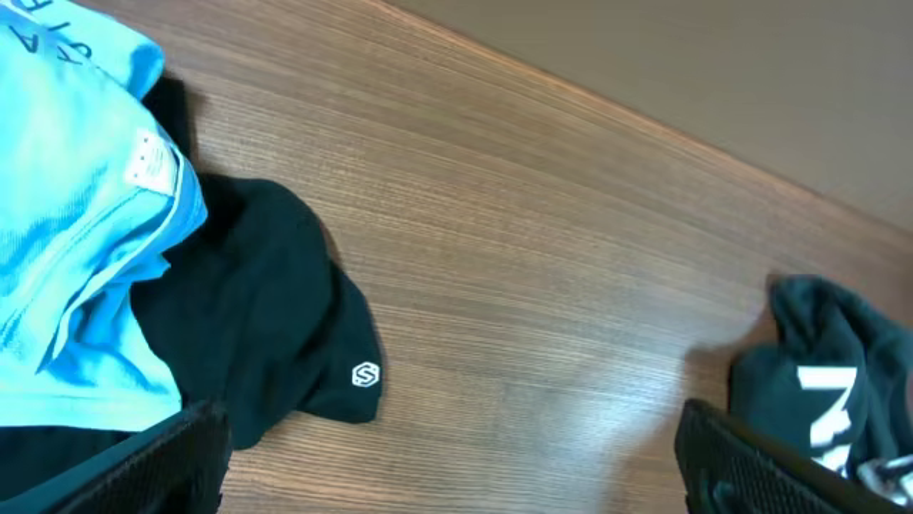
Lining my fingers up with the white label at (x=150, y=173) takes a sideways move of 15.1 cm left.
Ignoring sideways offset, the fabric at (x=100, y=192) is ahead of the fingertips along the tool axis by 13.9 cm.
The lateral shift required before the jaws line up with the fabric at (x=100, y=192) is 17.0 cm left.
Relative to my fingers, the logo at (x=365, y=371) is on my left.
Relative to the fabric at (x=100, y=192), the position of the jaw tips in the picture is lower.
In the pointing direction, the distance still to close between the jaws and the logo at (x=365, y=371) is 17.7 cm.
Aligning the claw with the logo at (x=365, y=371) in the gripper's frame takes 6.1 cm left and 13.5 cm down.
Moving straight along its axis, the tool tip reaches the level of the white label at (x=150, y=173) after 15.0 cm.
